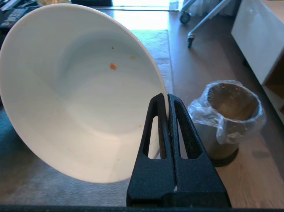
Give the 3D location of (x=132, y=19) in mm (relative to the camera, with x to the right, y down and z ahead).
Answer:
(-81, -789, 1740)

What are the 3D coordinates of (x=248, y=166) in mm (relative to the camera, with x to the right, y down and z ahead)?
(458, 261, 793)

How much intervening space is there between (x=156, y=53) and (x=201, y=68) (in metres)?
0.344

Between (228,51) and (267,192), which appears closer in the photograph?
(267,192)

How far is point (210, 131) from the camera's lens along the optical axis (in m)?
0.700

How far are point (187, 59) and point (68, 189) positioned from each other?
1.055 m

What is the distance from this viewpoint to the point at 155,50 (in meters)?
1.411

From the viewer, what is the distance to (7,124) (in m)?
0.989

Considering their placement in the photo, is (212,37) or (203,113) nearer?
(203,113)

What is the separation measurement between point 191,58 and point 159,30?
0.465 meters

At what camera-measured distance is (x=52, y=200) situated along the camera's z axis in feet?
2.422

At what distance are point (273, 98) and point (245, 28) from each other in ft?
1.705

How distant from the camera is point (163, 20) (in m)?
1.711

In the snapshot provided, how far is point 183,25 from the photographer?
163.3 centimetres

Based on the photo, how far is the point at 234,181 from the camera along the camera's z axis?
2.479ft

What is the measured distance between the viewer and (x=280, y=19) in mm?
876

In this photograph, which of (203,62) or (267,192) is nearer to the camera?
(267,192)
